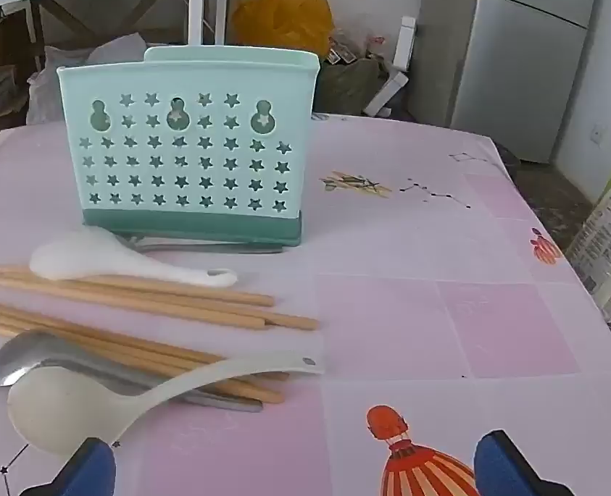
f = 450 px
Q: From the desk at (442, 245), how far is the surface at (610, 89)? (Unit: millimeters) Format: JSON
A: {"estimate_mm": 1821}
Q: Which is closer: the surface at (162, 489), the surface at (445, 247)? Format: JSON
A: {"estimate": "surface at (162, 489)"}
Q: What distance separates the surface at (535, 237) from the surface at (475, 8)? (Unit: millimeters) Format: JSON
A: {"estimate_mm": 1497}
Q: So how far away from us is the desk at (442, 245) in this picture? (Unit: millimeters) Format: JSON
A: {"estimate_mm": 380}
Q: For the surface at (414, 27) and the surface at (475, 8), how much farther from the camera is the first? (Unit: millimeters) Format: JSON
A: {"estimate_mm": 416}
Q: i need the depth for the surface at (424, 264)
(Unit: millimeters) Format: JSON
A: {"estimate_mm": 353}
